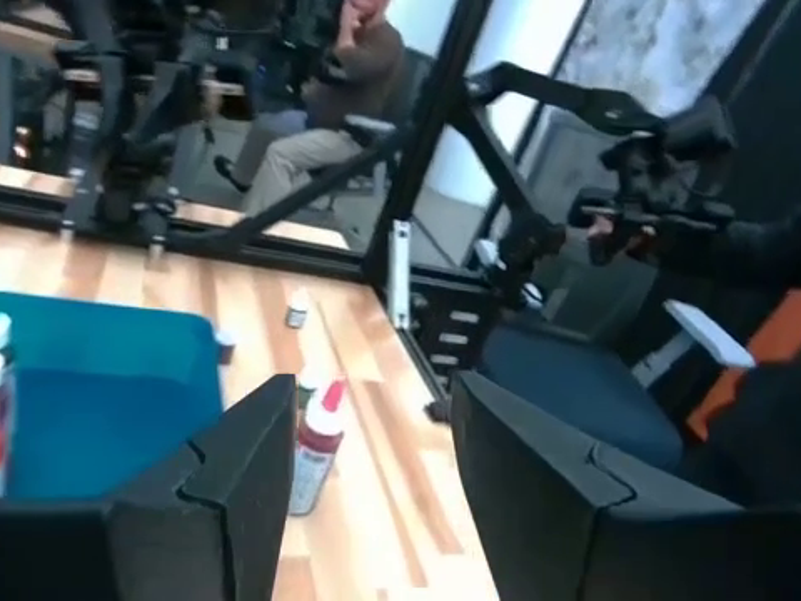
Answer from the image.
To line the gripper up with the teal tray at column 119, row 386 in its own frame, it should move 0.197 m left and 0.174 m down.
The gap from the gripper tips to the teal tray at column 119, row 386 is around 0.419 m.
